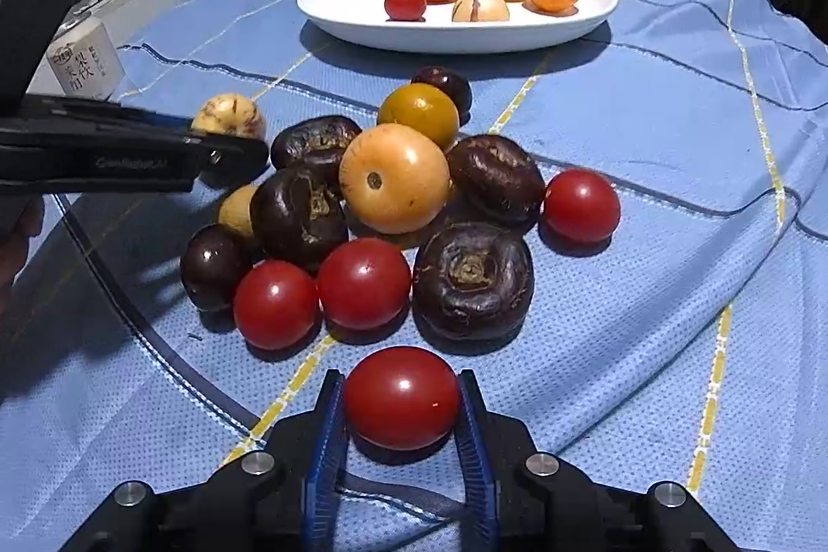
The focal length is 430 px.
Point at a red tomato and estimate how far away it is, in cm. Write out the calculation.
Location: (400, 395)
Edge pixels: (391, 347), (412, 450)
Apparent size = sqrt((412 - 391)**2 + (450 - 347)**2) = 105 px
Actual size ~ 2.8 cm
Distance from the camera = focal length * actual size / apparent size = 430 * 2.8 / 105 = 11.5 cm
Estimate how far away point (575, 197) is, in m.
0.151
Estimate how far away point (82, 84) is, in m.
0.296
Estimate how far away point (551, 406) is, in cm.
11.6
